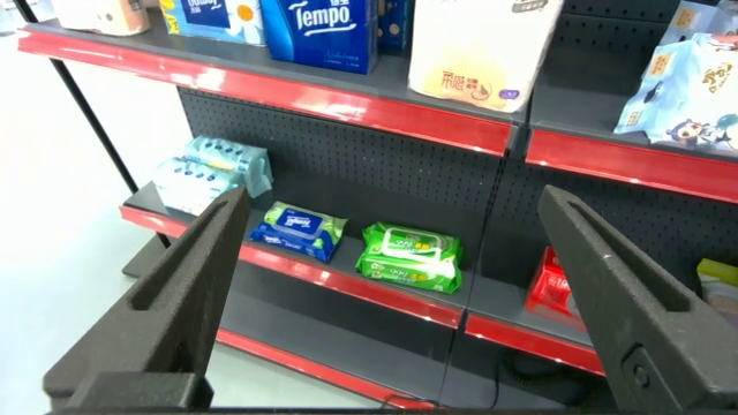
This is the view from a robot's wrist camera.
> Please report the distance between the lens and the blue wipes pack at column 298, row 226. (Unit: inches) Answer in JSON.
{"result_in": 30.2}
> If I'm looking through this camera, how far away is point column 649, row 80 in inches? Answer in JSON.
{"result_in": 15.0}
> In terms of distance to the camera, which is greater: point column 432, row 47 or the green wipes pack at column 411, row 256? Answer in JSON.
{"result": "green wipes pack at column 411, row 256"}
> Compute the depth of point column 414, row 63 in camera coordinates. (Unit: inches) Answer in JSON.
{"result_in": 18.1}
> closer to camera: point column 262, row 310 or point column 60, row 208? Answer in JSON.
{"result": "point column 262, row 310"}
